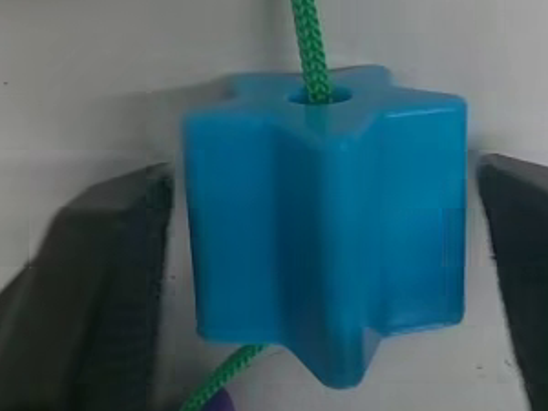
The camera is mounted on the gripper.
how far is it the surface at (207, 327) to the surface at (397, 119)
In mm, please. No need to be exact. Don't use digits.
Thirty-six millimetres

Need to know the nearer one: the blue star-shaped block at (327, 216) or the surface at (92, 112).
The blue star-shaped block at (327, 216)

Does the surface at (30, 57) fall at a range of less than 170 millimetres from the camera? Yes or no?
Yes

Taking 200 millimetres as the threshold, is the surface at (494, 17) beyond it from the camera? Yes or no?
No

In this picture, how far from the camera is the surface at (397, 119)? In mm, please. No need to be exact. Don't use digits.
Eighty-five millimetres

distance from camera to the surface at (406, 265)? In mm, please. No need to be exact. Don't use digits.
Ninety millimetres

does the surface at (81, 37) exceed 50 millimetres in distance from the camera
Yes or no?
Yes

